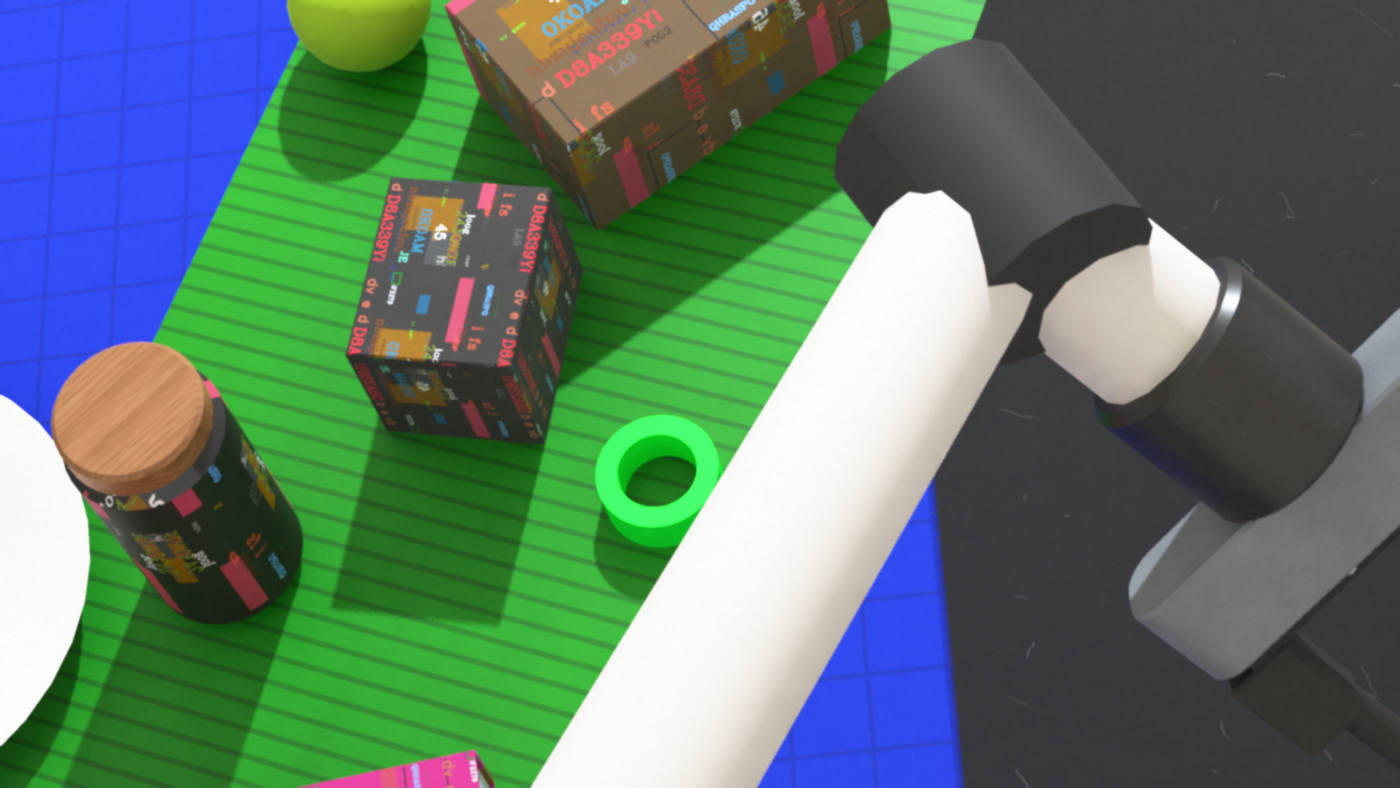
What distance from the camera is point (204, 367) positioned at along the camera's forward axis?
124.8cm

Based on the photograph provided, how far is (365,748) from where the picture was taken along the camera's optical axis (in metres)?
1.155

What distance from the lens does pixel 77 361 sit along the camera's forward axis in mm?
1260

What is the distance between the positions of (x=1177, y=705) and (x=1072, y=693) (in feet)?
0.234

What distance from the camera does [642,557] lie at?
1.174 metres

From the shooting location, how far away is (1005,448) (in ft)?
6.999

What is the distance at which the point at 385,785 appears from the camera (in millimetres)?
1109

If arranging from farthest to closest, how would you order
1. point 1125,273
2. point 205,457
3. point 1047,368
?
point 1047,368
point 205,457
point 1125,273

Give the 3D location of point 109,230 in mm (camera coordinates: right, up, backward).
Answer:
(-255, 71, -1289)

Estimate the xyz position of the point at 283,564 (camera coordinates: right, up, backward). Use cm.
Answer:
(-16.4, -6.7, -117.6)

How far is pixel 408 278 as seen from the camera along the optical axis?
1173 millimetres

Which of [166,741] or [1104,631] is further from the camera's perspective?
[1104,631]

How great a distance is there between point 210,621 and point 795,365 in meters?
0.406

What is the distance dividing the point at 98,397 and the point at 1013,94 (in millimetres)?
387

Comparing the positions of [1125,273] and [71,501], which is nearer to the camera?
[1125,273]

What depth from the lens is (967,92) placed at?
2.895 ft

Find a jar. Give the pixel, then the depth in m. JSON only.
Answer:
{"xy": [177, 482], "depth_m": 1.091}

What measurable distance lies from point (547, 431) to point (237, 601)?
0.464 feet
